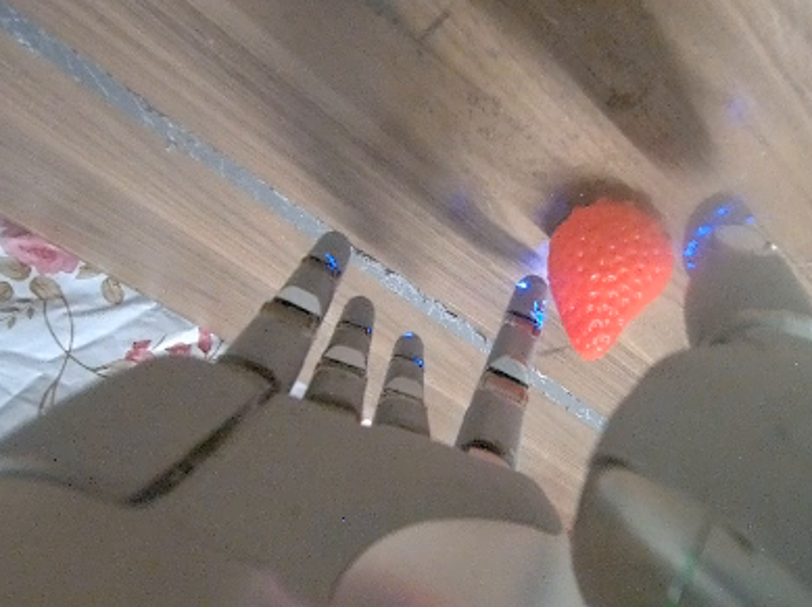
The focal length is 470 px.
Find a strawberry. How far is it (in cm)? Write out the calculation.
Position in the image: (608, 276)
Opposite edges: (555, 231), (644, 310)
Apparent size = √((644 - 555)² + (310 - 231)²) = 119 px
True size ≈ 3.6 cm
Distance from the camera = focal length · true size / apparent size = 470 · 3.6 / 119 = 14.2 cm
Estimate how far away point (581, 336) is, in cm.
14.9
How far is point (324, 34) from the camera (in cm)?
14.7
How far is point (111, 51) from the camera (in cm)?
18.3
